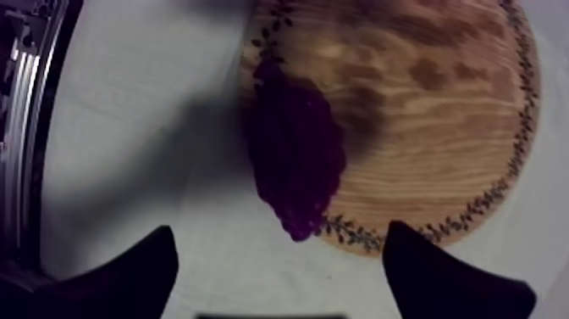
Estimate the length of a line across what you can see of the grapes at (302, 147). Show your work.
Actual span ≈ 6.4 cm
Endpoints: (250, 157), (341, 140)
Span in pixels = √((341 - 250)² + (157 - 140)²) = 93 px
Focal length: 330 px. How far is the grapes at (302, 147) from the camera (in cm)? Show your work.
Distance from the camera = focal length × actual span / span in pixels = 330 × 6.4 / 93 = 22.7 cm
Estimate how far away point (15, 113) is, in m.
0.209
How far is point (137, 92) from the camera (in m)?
0.226
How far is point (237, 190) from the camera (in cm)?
25.9
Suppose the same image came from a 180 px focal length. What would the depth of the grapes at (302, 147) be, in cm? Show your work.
Distance from the camera = focal length × actual span / span in pixels = 180 × 6.4 / 93 = 12.4 cm
